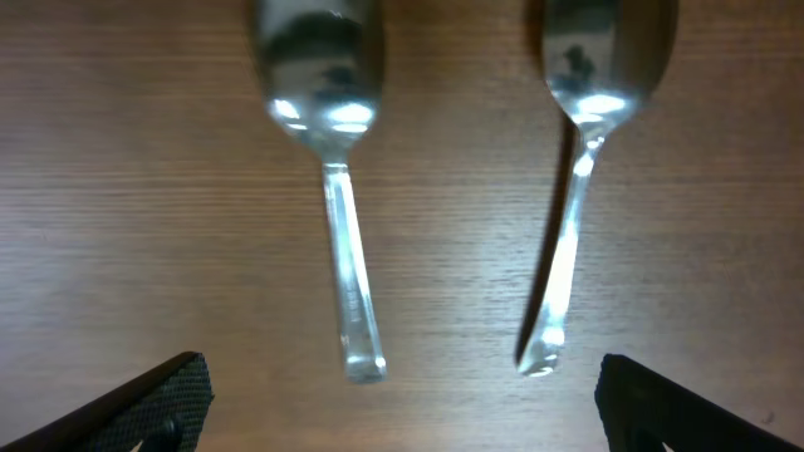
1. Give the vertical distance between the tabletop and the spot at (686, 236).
0.0 inches.
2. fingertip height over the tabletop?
3.2 inches.
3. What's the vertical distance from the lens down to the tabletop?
5.9 inches.
